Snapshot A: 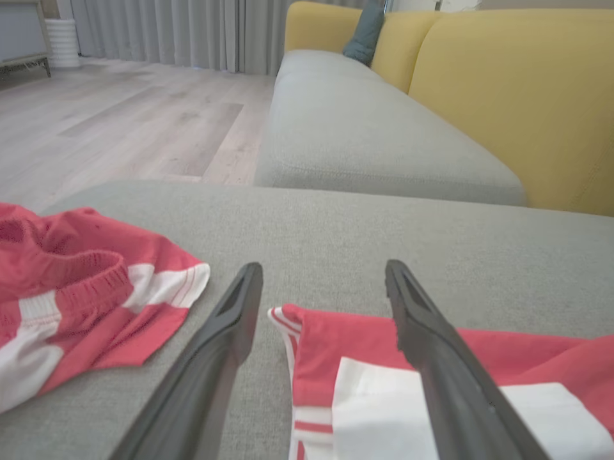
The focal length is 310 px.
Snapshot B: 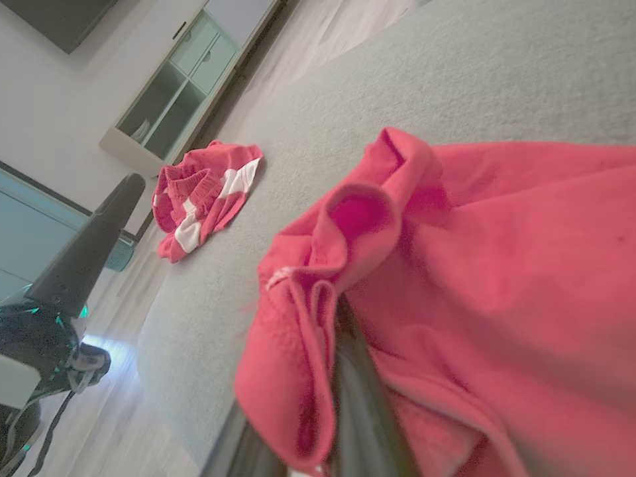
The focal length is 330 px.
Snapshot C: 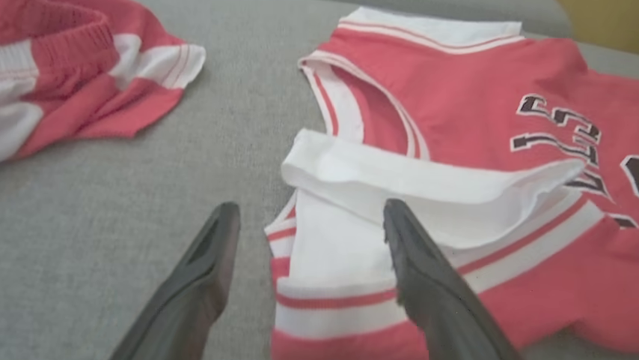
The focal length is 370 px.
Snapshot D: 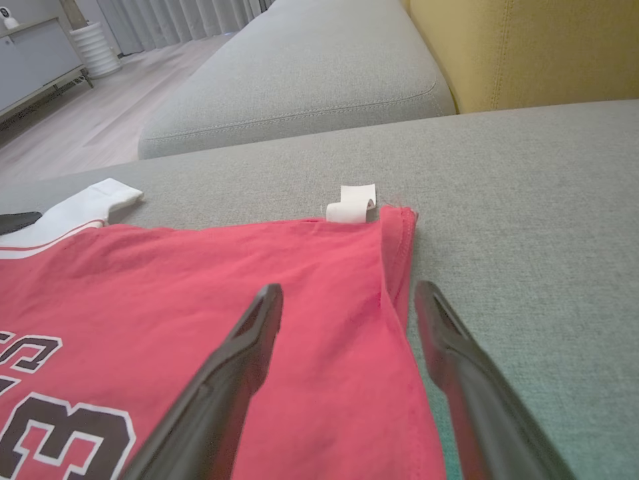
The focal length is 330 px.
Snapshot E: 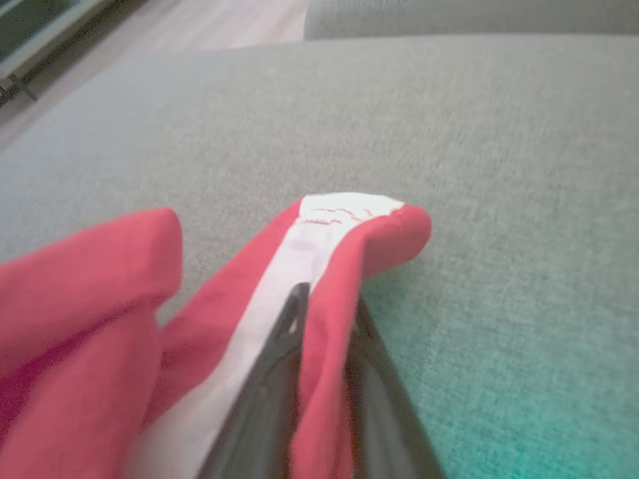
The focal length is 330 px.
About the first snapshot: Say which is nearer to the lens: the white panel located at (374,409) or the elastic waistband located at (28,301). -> white panel
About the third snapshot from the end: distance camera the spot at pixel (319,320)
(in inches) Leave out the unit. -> 5.0
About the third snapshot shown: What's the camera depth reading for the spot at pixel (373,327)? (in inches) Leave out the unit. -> 5.1
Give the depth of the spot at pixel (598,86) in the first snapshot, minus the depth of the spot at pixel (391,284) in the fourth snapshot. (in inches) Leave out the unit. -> 14.5
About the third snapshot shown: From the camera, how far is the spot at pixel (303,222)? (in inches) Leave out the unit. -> 6.0
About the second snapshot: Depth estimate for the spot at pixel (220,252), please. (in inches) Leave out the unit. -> 13.4
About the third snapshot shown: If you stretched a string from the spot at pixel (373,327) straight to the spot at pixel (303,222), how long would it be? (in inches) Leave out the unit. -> 1.9
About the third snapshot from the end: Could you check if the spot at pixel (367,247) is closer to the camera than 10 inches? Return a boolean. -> True
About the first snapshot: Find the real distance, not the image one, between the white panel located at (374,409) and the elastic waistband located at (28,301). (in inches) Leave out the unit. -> 7.8
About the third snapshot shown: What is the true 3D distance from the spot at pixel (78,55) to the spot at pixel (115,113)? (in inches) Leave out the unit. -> 1.3
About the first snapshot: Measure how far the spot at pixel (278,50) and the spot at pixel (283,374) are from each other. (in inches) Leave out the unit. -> 147.5
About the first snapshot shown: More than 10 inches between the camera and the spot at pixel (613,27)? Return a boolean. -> True
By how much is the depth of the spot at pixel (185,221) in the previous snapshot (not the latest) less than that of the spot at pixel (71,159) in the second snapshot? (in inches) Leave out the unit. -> 67.2
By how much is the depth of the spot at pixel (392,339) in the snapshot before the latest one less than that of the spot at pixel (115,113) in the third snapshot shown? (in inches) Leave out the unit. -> 1.8
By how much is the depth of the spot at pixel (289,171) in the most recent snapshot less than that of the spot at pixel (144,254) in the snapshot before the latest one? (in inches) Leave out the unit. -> 2.3
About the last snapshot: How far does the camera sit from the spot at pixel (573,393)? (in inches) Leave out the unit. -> 3.2
